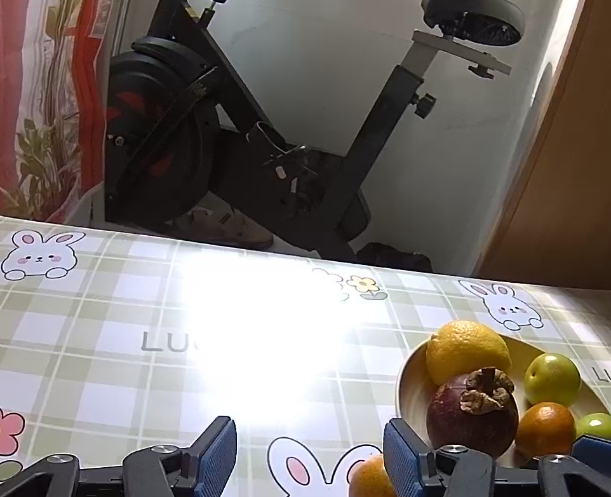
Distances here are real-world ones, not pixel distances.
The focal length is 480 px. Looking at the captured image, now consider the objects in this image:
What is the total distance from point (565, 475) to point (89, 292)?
349 mm

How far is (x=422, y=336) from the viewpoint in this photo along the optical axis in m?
0.386

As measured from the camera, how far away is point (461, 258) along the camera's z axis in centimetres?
133.3

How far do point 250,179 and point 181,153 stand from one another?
186mm

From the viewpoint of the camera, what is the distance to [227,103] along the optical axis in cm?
104.4

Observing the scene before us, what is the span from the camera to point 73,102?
895 millimetres

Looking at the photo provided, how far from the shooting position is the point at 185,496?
0.288 ft

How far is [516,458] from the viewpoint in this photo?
0.909ft

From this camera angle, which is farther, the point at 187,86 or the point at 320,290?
the point at 187,86

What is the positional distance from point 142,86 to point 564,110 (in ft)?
3.064

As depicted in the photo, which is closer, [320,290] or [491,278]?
[320,290]

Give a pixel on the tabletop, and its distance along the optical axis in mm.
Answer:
(62, 356), 283 mm

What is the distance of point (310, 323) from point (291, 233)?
2.496 feet

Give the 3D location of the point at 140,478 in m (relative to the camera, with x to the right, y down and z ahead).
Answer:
(-0.033, 0.045, 0.082)

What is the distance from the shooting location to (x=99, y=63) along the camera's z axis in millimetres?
970

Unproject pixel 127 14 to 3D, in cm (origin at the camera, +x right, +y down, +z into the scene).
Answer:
(-53.4, -73.4, 125.9)

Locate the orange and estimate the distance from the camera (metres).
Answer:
(373, 492), 0.212 metres

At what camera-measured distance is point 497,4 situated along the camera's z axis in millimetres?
685

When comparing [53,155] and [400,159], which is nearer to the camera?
[53,155]
